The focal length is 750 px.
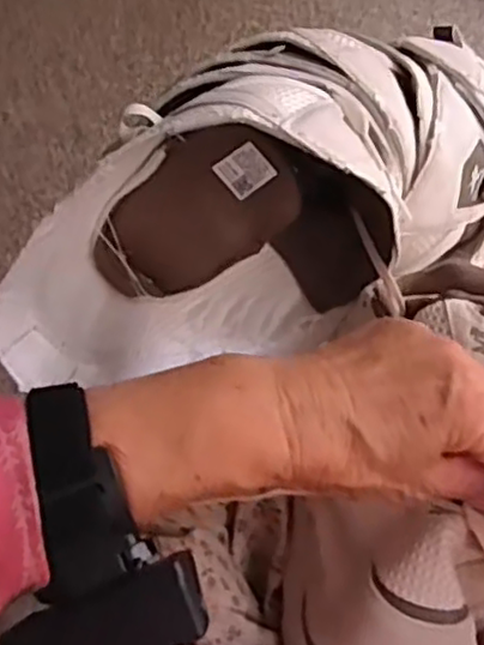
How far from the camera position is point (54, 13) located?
44.89 inches

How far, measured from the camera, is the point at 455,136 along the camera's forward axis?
0.43 m

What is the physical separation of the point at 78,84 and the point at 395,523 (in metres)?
0.87

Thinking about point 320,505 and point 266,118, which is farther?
point 320,505

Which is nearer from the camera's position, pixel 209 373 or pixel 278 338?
pixel 209 373

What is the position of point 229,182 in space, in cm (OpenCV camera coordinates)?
(-0.7, -7.5, 39.6)

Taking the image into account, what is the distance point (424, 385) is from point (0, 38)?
1045 mm

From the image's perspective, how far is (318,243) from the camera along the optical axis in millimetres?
434

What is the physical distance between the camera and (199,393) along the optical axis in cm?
29.0

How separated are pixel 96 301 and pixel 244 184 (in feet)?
0.33

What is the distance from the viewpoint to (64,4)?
115.4 cm

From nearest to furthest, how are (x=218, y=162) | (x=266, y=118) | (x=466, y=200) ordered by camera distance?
1. (x=266, y=118)
2. (x=218, y=162)
3. (x=466, y=200)

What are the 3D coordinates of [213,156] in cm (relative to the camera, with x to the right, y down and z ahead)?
(-1.5, -8.7, 38.5)

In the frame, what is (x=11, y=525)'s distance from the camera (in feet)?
0.86

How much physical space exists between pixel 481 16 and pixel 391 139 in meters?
0.81

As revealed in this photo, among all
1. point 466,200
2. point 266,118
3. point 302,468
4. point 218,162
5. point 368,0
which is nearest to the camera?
point 302,468

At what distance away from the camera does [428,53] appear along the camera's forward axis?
0.46 metres

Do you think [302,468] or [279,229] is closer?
[302,468]

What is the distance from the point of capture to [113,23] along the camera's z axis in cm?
112.1

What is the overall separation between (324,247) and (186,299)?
0.09 m

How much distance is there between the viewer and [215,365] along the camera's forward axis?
0.30 metres

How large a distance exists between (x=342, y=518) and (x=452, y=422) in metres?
0.11

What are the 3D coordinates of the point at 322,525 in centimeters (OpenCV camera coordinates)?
(4.1, 10.0, 39.8)
